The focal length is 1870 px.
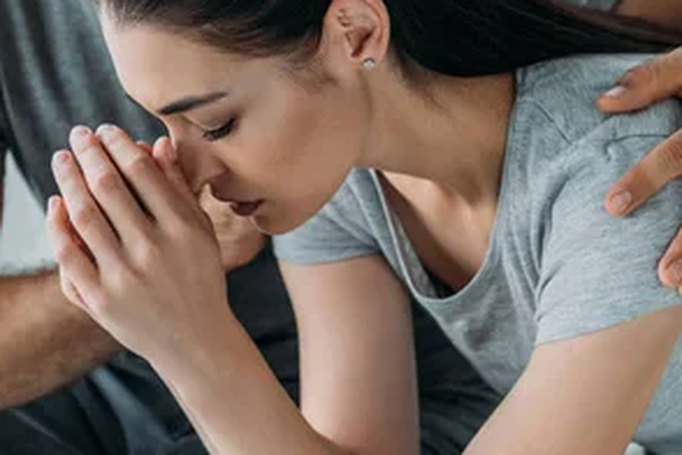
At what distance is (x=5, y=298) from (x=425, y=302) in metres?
0.41

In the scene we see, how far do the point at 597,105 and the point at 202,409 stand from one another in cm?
33

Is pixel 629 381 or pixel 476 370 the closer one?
pixel 629 381

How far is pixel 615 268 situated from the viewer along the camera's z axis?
118cm

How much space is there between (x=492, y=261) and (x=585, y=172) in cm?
12

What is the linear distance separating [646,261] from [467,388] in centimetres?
51

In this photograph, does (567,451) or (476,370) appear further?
(476,370)

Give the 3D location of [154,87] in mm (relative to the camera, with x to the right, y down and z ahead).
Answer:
(-119, -90, 1195)

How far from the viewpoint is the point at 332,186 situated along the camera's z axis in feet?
4.16

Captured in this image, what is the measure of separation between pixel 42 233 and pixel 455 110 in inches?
35.1

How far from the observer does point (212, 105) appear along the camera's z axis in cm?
120

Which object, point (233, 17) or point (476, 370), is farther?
point (476, 370)

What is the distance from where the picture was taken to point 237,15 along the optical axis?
1165 mm

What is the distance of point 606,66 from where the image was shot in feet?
4.21

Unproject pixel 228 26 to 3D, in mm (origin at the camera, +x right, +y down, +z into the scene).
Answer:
(-70, -125, 1168)

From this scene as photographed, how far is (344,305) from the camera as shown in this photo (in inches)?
57.1

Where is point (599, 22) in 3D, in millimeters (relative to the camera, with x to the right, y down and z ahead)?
(182, -144, 1333)

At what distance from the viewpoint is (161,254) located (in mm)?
1232

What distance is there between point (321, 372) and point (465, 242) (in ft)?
0.52

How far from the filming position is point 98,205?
125 cm

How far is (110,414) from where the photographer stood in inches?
68.9
